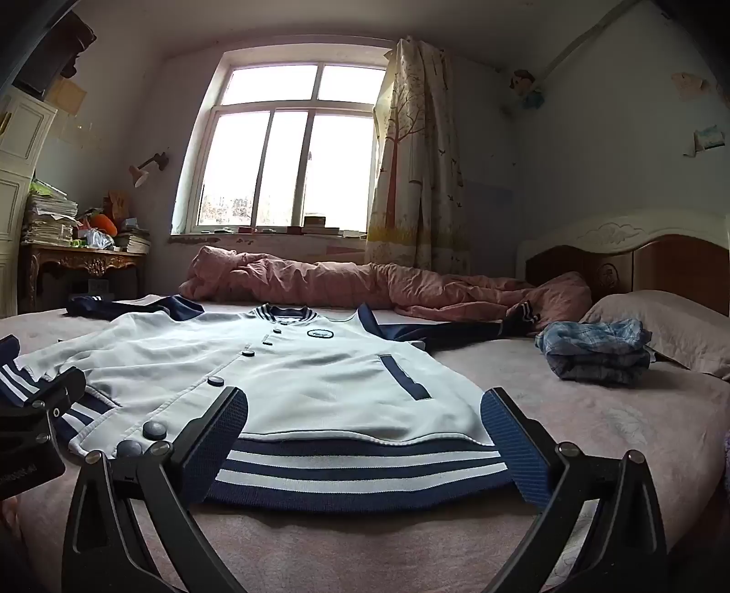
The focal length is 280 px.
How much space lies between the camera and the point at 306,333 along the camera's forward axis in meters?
0.612

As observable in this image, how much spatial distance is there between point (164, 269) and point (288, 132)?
118.9 centimetres

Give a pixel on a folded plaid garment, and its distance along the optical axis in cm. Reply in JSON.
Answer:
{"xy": [598, 351], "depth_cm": 30.9}

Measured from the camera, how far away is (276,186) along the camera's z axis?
1.599 metres

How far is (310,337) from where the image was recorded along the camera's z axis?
1.885 ft

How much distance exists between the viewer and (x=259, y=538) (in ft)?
0.282

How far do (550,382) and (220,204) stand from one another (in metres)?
1.896

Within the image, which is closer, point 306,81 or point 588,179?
point 588,179

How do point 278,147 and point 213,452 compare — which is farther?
point 278,147

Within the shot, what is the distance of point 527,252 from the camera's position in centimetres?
150.2

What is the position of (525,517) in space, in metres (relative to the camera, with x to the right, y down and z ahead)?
(0.087, 0.113, 0.101)

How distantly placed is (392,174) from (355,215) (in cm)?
38.2

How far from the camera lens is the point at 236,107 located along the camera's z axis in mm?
1498

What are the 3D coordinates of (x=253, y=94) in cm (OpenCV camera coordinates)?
(-83.4, -161.3, 153.7)

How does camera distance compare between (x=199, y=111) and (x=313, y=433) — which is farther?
(x=199, y=111)

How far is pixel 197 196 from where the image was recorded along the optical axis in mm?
1534

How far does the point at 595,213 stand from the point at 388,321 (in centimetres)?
116.0

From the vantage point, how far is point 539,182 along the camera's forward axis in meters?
1.383
